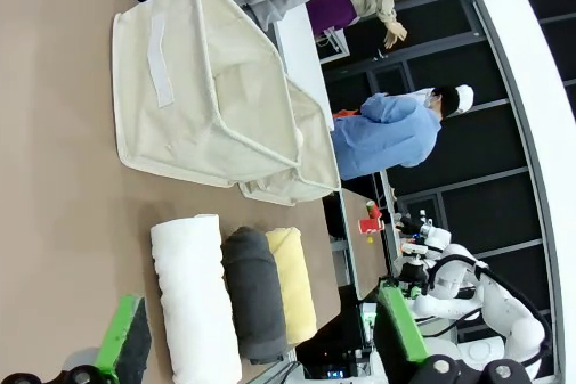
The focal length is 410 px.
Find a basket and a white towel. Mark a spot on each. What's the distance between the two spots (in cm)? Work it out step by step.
Basket: pixel (201, 101), depth: about 42.7 cm
White towel: pixel (194, 301), depth: about 44.3 cm
Offset across the image: about 21.7 cm
Depth offset = 44.3 - 42.7 = 1.6 cm
Straight-line distance = sqrt(offset across the image^2 + depth offset^2) = sqrt(21.7^2 + 1.6^2) = 21.8 cm
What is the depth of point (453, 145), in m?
4.210
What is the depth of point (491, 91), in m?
3.955
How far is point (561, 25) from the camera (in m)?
3.433
